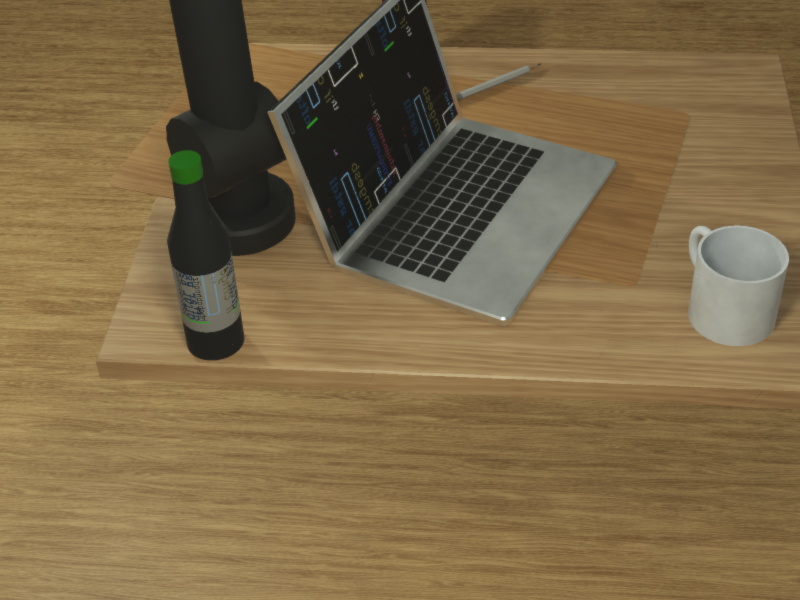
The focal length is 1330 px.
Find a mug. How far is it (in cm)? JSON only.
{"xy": [733, 300], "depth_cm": 131.2}
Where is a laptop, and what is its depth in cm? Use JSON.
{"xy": [427, 174], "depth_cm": 156.1}
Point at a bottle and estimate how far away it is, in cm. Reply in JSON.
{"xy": [202, 265], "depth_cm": 127.5}
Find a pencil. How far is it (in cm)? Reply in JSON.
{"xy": [495, 82], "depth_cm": 171.2}
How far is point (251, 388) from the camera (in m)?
2.43
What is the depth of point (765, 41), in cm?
325.2
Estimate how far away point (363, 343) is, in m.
1.37
